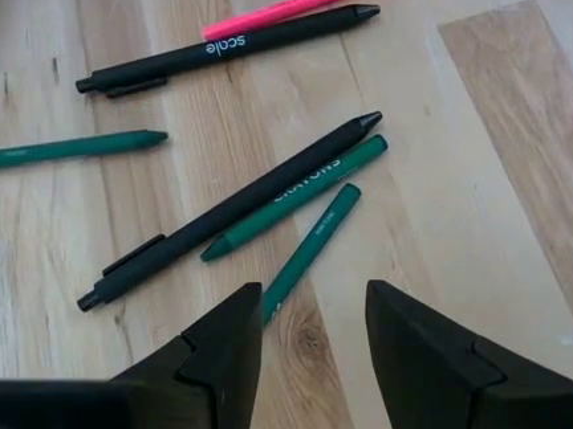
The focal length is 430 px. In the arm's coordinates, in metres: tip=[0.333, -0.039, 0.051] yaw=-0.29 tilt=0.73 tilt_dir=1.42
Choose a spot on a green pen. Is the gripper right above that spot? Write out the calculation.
Green pen: pixel (134, 139)
Going straight down, the gripper lands at: (322, 332)
Gap right in the picture ~ -0.079 m
Gap up in the picture ~ 0.084 m
Picture right, in the arm's axes = (cos(yaw), sin(yaw)) = (cos(-0.29), sin(-0.29)) = (0.958, -0.286)
Picture up, in the arm's axes = (-sin(yaw), cos(yaw)) = (0.286, 0.958)
Move = gap right * picture right + gap up * picture up = -0.079 * (0.958, -0.286) + 0.084 * (0.286, 0.958) = (-0.052, 0.103) m
New position = tip + move = (0.333, -0.039) + (-0.052, 0.103) = (0.281, 0.064) m
Length of the move = sqrt((-0.052)**2 + 0.103**2) = 0.115 m
Lined up (within 0.02 m)? 0.115 >= 0.02, so no
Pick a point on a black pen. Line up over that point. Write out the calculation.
Black pen: pixel (125, 78)
Going straight down, the gripper lands at: (322, 332)
Gap right in the picture ~ -0.087 m
Gap up in the picture ~ 0.115 m
Picture right, in the arm's axes = (cos(yaw), sin(yaw)) = (cos(-0.29), sin(-0.29)) = (0.958, -0.286)
Picture up, in the arm's axes = (-sin(yaw), cos(yaw)) = (0.286, 0.958)
Move = gap right * picture right + gap up * picture up = -0.087 * (0.958, -0.286) + 0.115 * (0.286, 0.958) = (-0.050, 0.135) m
New position = tip + move = (0.333, -0.039) + (-0.050, 0.135) = (0.283, 0.096) m
Length of the move = sqrt((-0.050)**2 + 0.135**2) = 0.144 m
Already lined up (within 0.02 m)? 0.144 >= 0.02, so no
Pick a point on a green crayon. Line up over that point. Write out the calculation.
Green crayon: pixel (352, 162)
Going straight down, the gripper lands at: (322, 332)
Gap right in the picture ~ 0.014 m
Gap up in the picture ~ 0.067 m
Picture right, in the arm's axes = (cos(yaw), sin(yaw)) = (cos(-0.29), sin(-0.29)) = (0.958, -0.286)
Picture up, in the arm's axes = (-sin(yaw), cos(yaw)) = (0.286, 0.958)
Move = gap right * picture right + gap up * picture up = 0.014 * (0.958, -0.286) + 0.067 * (0.286, 0.958) = (0.033, 0.060) m
New position = tip + move = (0.333, -0.039) + (0.033, 0.060) = (0.366, 0.021) m
Length of the move = sqrt(0.033**2 + 0.060**2) = 0.068 m
Already lined up (within 0.02 m)? 0.068 >= 0.02, so no
